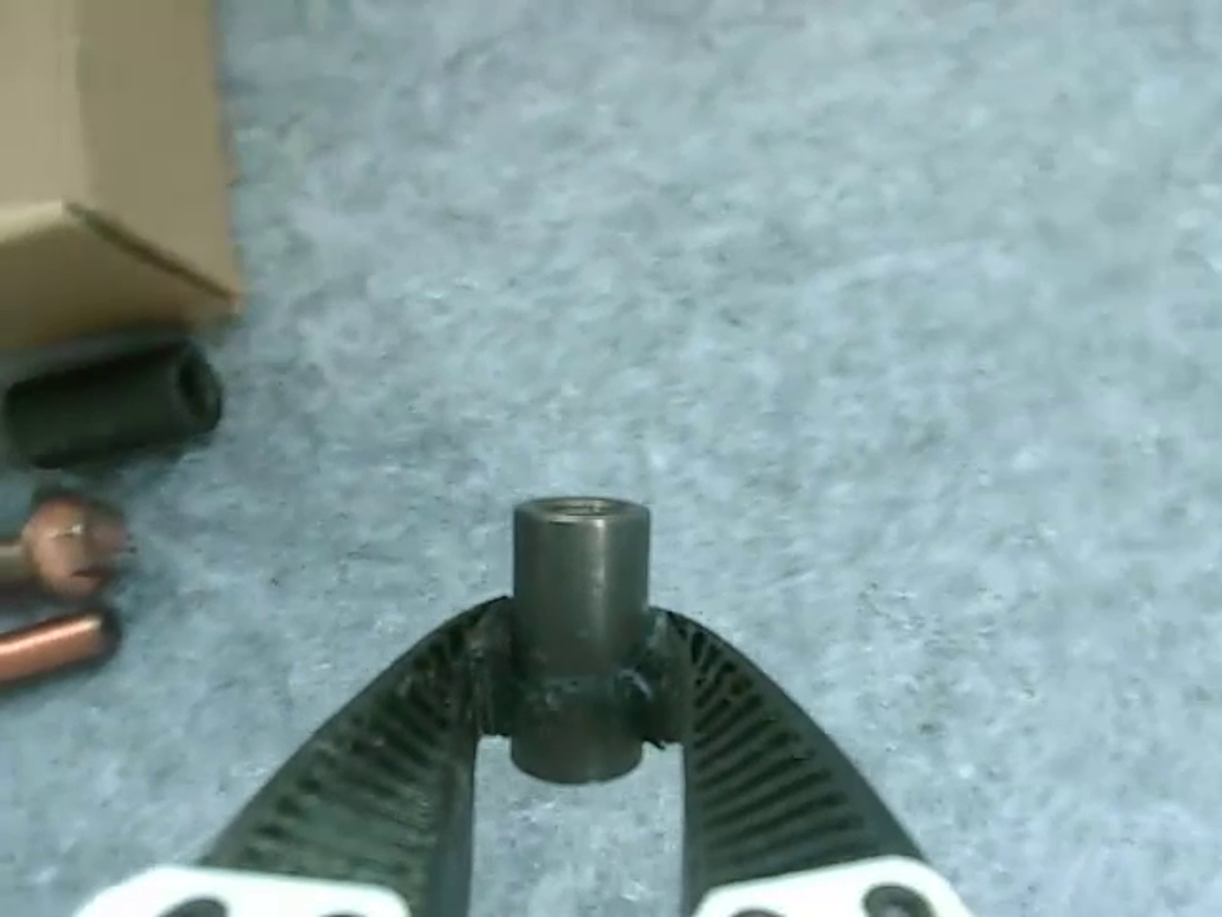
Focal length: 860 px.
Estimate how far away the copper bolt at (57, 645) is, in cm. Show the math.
True size: about 1.0 cm
Edge pixels: (50, 619), (64, 669)
Size in pixels = sqrt((64 - 50)^2 + (669 - 619)^2) = 52 px
Distance from the camera = focal length * true size / size in pixels = 860 * 1.0 / 52 = 16.5 cm
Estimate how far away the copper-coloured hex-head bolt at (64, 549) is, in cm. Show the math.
True size: about 1.8 cm
Edge pixels: (53, 592), (78, 498)
Size in pixels = sqrt((78 - 53)^2 + (592 - 498)^2) = 97 px
Distance from the camera = focal length * true size / size in pixels = 860 * 1.8 / 97 = 16.0 cm
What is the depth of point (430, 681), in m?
0.105
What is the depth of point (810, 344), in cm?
17.4
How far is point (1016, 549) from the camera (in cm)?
17.0
